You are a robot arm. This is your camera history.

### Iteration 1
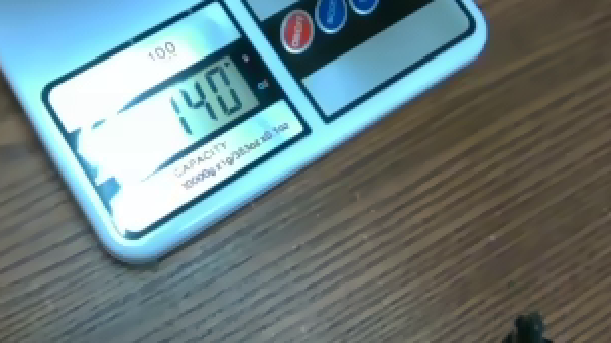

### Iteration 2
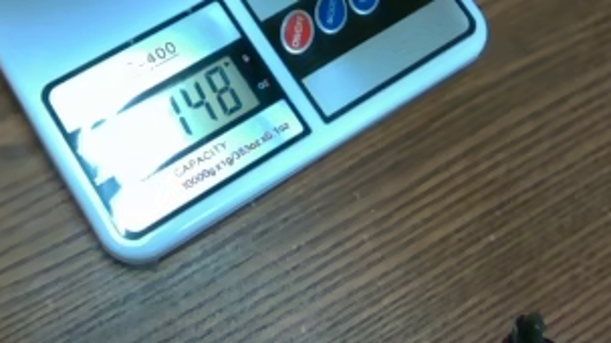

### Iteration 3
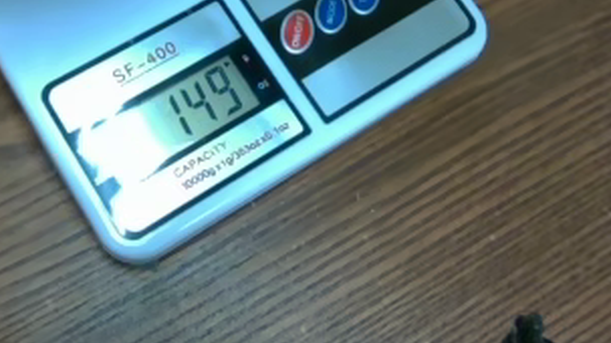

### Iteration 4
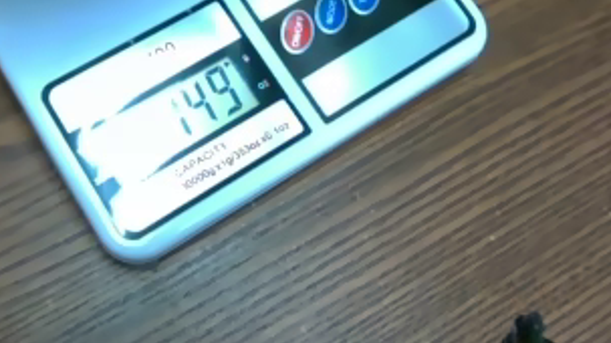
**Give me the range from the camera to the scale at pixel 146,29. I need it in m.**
0.205 m

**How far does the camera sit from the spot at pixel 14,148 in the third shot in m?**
0.206 m

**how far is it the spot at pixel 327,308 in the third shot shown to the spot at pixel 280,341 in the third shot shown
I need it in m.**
0.018 m

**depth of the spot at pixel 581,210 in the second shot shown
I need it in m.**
0.239 m

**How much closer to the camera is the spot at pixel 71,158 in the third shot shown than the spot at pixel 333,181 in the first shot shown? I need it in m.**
0.035 m

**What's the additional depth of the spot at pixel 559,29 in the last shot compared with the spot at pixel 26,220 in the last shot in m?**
0.062 m

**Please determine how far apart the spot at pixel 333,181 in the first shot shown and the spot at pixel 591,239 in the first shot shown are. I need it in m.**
0.087 m

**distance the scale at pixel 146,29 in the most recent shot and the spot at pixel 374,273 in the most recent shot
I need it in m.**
0.107 m

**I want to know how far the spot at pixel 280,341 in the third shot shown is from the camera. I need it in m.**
0.205 m

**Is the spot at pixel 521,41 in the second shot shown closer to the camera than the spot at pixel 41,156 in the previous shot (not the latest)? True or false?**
False

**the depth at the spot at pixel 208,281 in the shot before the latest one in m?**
0.206 m

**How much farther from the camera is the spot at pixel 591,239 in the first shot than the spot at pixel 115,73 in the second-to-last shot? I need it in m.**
0.037 m

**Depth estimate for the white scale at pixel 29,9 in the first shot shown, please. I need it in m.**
0.199 m

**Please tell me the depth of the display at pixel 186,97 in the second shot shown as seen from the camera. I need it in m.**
0.204 m

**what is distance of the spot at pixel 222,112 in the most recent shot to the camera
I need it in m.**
0.206 m

